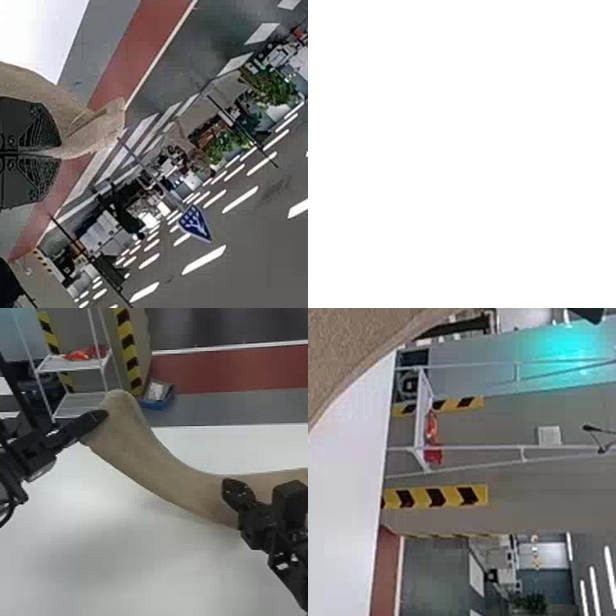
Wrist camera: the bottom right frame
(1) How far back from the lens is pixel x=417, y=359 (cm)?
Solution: 268.8 cm
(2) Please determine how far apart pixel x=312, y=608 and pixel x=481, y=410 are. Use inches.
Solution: 82.3 in
